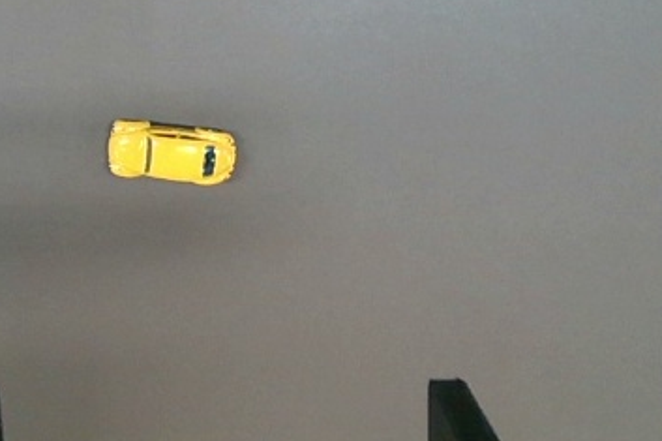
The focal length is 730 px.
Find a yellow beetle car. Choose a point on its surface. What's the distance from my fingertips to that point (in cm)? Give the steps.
Where the fingertips would meet: at (217, 393), depth ≈ 16.4 cm
Yellow beetle car: at (195, 154), depth ≈ 58.1 cm
Forward = object depth − fingertip depth = 58.1 − 16.4 = 41.7 cm
Right of the fingertips ≈ -4.5 cm
Down from the fingertips ≈ -3.9 cm
Total distance = √(forward² + right² + down²) = √(41.7² + (-4.5)² + (-3.9)²) = 42.1 cm
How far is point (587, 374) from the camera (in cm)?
64.5
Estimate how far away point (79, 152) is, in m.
0.629
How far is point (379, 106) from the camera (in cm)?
61.6
